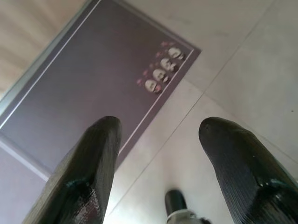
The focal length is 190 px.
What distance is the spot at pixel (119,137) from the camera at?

0.097 meters

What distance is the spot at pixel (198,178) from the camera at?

0.656 meters

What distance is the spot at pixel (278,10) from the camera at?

0.796 meters

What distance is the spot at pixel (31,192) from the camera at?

0.671 meters

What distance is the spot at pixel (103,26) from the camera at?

0.755 meters

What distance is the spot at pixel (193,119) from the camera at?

0.681 meters

